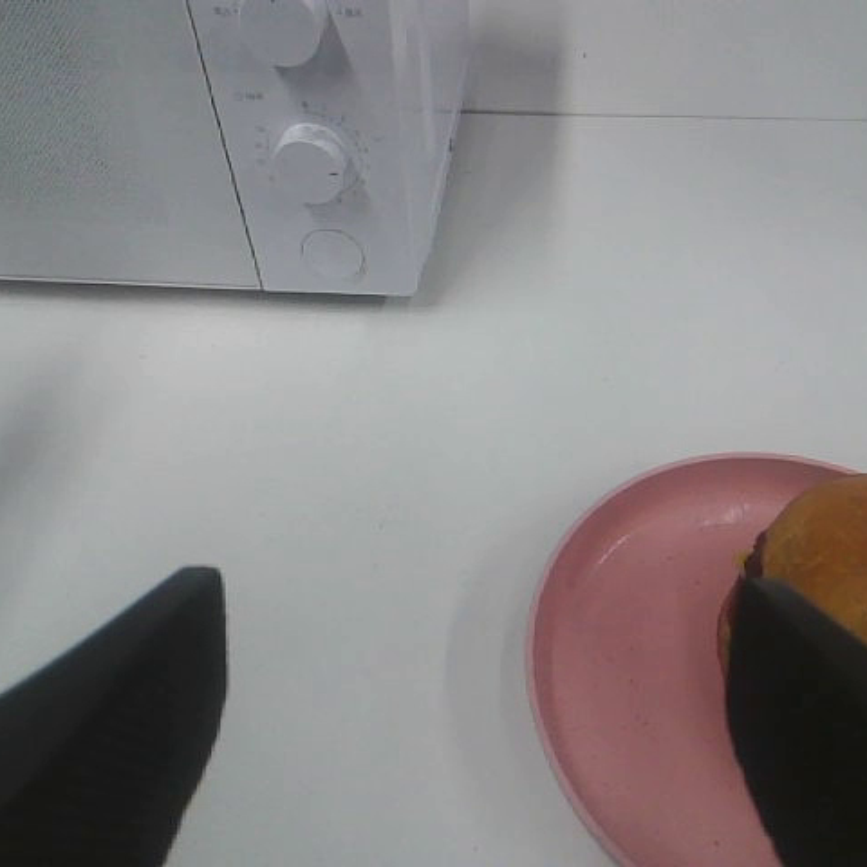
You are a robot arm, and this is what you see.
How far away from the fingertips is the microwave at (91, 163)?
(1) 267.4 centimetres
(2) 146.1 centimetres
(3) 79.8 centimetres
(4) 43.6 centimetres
4
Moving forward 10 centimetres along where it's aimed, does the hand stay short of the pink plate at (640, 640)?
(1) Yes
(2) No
1
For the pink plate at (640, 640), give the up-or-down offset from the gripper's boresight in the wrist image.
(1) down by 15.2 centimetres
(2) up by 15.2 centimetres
1
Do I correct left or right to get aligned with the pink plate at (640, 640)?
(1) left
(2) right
2
